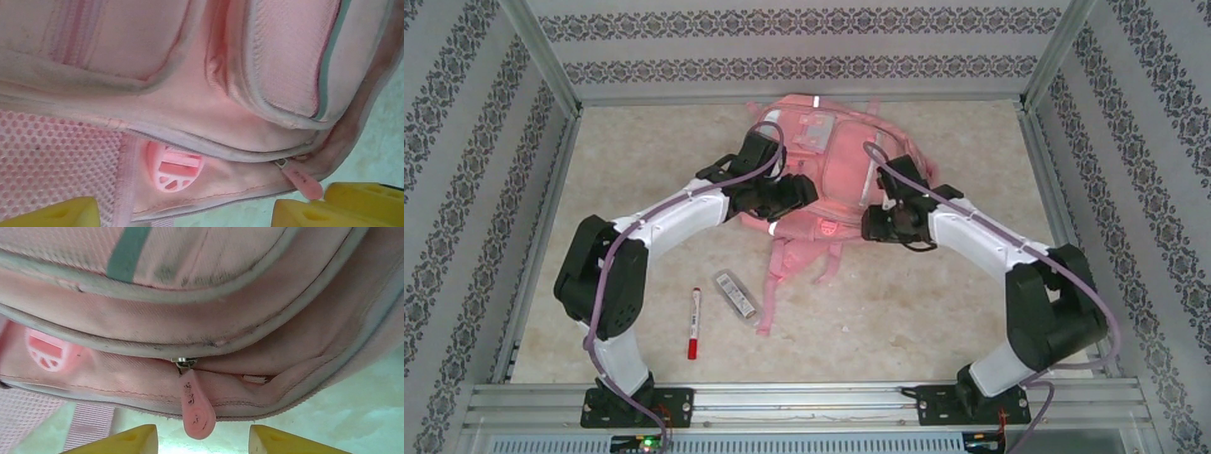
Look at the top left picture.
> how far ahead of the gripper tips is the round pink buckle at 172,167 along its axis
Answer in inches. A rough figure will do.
~3in.
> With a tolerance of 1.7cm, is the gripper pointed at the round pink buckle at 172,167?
No.
